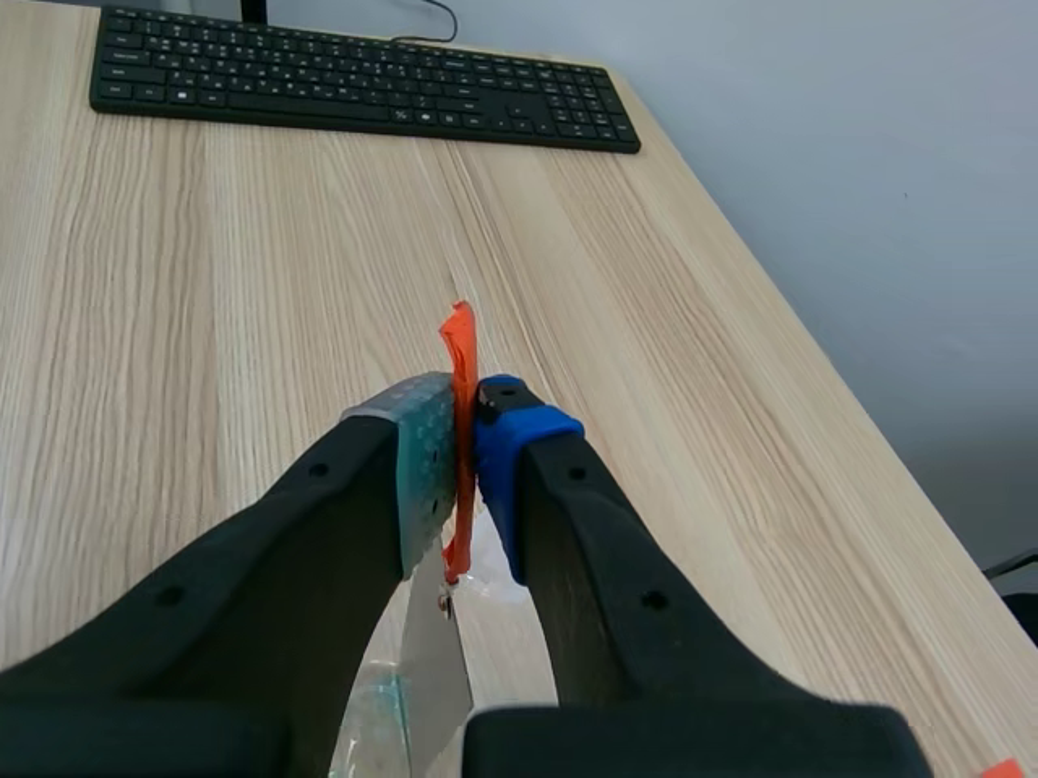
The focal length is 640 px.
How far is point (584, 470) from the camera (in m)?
0.092
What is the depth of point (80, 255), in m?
0.343
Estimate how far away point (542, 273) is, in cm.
42.9
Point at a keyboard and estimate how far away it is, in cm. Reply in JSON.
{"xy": [171, 65], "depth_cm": 43.9}
